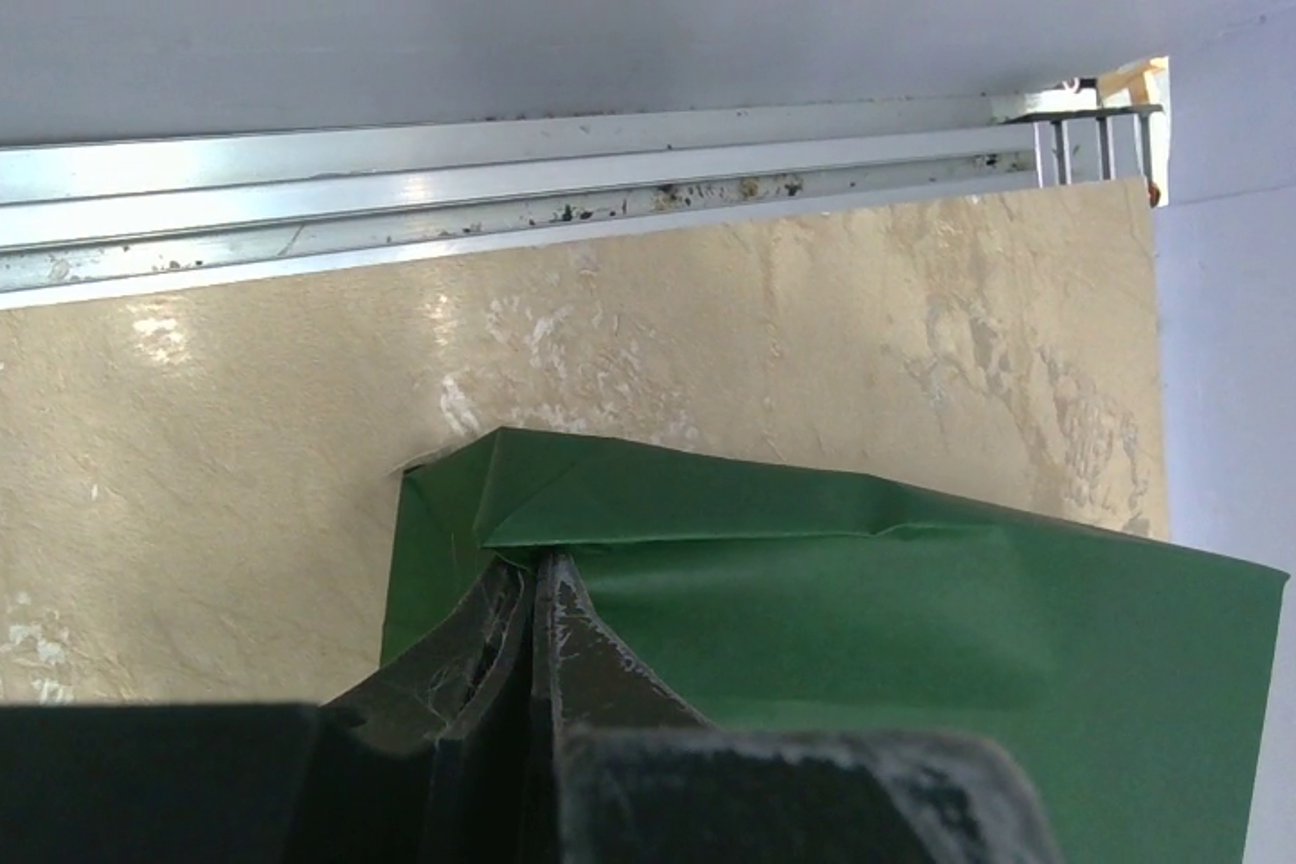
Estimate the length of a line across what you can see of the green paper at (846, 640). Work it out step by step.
Real size ≈ 24.4 cm
Edges: (396, 537), (1259, 735)
Size in the image = sqrt((1259 - 396)^2 + (735 - 537)^2) = 885 px
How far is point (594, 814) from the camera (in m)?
0.030
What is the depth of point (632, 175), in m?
0.244
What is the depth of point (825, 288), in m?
0.253
